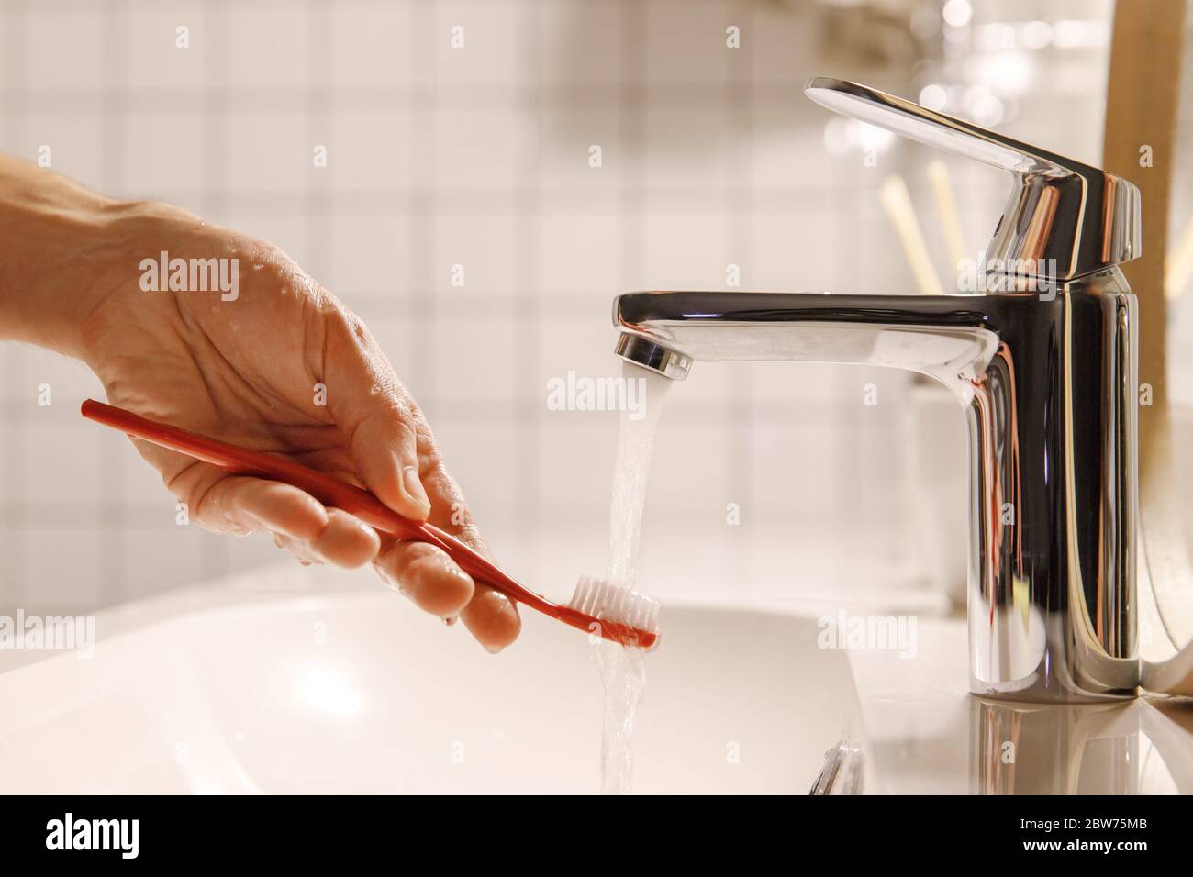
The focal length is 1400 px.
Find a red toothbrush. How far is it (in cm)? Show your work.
Pixel: (362, 504)
Edge pixels: (90, 399), (657, 633)
Size in pixels = sqrt((657 - 90)^2 + (633 - 399)^2) = 613 px
True size ≈ 17.6 cm
Depth = focal length * true size / size in pixels = 1400 * 17.6 / 613 = 40.2 cm
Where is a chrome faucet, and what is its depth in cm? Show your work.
Pixel: (1005, 393)
Edge pixels: (814, 83), (1138, 683)
Size in pixels = sqrt((1138 - 814)^2 + (683 - 83)^2) = 682 px
True size ≈ 18.8 cm
Depth = focal length * true size / size in pixels = 1400 * 18.8 / 682 = 38.6 cm
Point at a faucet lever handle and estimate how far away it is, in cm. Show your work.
Pixel: (1041, 195)
Edge pixels: (816, 76), (1136, 255)
Size in pixels = sqrt((1136 - 816)^2 + (255 - 76)^2) = 367 px
True size ≈ 9.8 cm
Depth = focal length * true size / size in pixels = 1400 * 9.8 / 367 = 37.4 cm
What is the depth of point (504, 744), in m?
0.538
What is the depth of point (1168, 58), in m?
0.419
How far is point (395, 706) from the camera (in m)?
0.550
